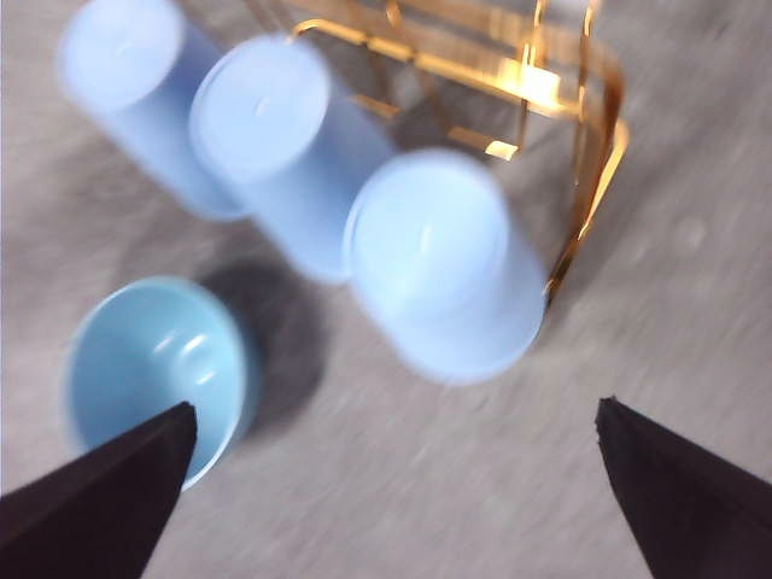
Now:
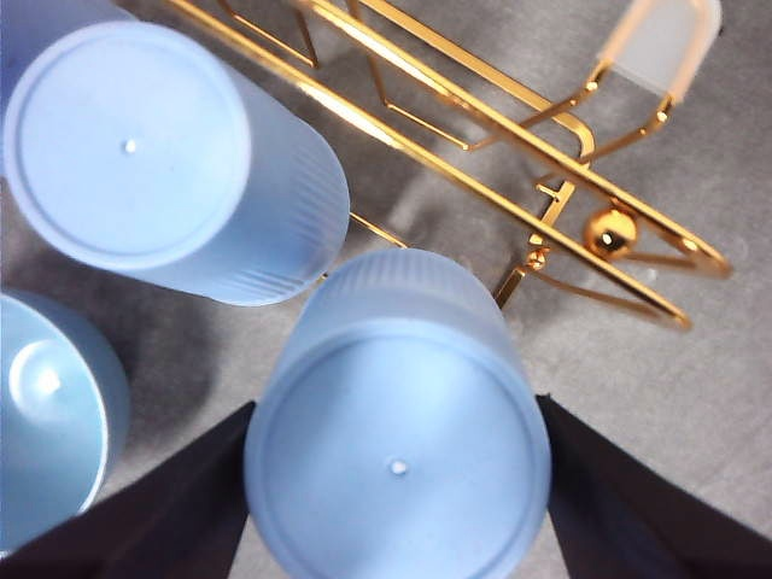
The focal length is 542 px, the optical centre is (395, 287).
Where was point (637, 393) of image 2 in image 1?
[707, 352]
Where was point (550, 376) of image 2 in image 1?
[617, 342]
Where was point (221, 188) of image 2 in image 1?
[311, 119]
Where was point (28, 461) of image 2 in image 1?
hidden
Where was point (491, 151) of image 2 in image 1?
[537, 157]
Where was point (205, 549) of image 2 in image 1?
on the gripper
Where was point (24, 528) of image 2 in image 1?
hidden
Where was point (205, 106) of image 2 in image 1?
[303, 74]
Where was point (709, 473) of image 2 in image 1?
out of view
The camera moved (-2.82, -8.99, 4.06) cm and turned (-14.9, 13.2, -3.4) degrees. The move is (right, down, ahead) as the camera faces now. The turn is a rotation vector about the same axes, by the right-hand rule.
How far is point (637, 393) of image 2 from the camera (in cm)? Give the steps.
Same point in image 1: (707, 352)
Lens distortion: small
Corrected for the turn = (707, 352) rotated by (14.9, -13.2, 3.4) degrees = (557, 224)
Shift in y = 224 - 393 = -169 px
Pixels from centre = 224 - 287 = -63 px
Depth = (focal length * move down - pixels from centre * move ahead) / shift = (542 * (-8.99) - (-63) * 4.06) / (-169) = (-4872.58 - (-255.78)) / (-169) = -4616.8 / (-169) = 27.3 cm
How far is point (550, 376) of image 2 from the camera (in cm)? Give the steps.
Same point in image 1: (617, 342)
Lens distortion: small
Corrected for the turn = (617, 342) rotated by (14.9, -13.2, 3.4) degrees = (482, 209)
Shift in y = 209 - 376 = -167 px
Pixels from centre = 209 - 287 = -78 px
Depth = (focal length * move down - pixels from centre * move ahead) / shift = (542 * (-8.99) - (-78) * 4.06) / (-167) = (-4872.58 - (-316.68)) / (-167) = -4555.9 / (-167) = 27.3 cm
